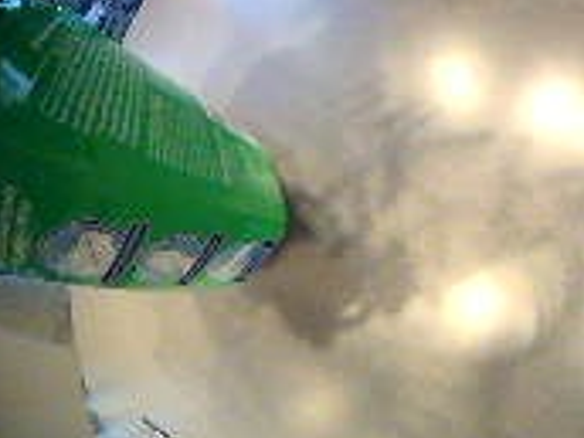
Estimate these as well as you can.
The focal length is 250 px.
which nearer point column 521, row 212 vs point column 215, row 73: Point column 521, row 212.
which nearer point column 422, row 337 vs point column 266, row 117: Point column 422, row 337.
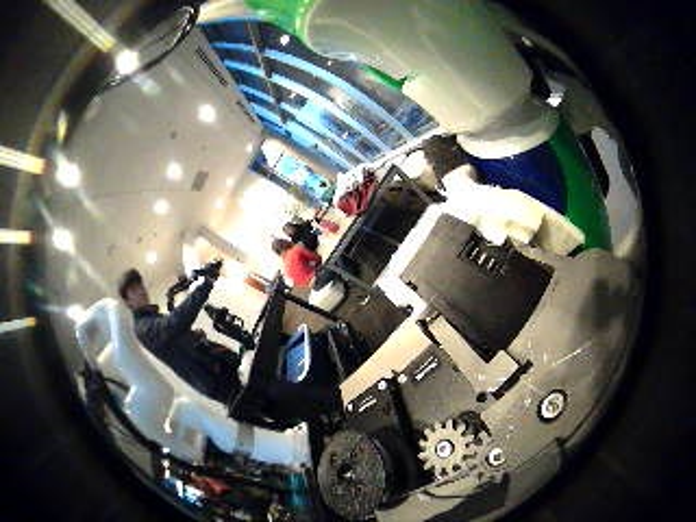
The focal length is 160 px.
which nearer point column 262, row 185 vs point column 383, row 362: Point column 383, row 362.
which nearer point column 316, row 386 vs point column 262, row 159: Point column 316, row 386.
